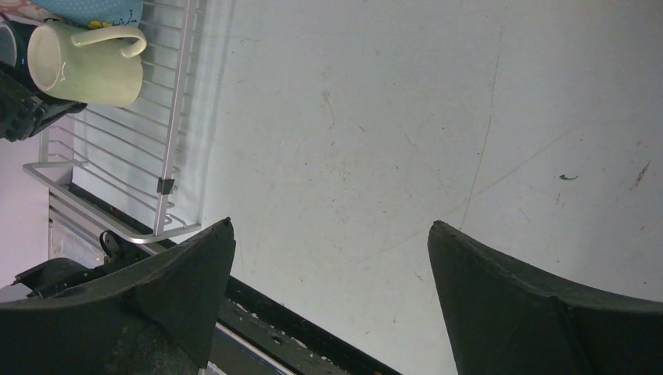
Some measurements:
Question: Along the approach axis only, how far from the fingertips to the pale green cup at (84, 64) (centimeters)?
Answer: 26.6 centimeters forward.

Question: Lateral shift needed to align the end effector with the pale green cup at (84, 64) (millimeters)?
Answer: Just about 282 millimeters left.

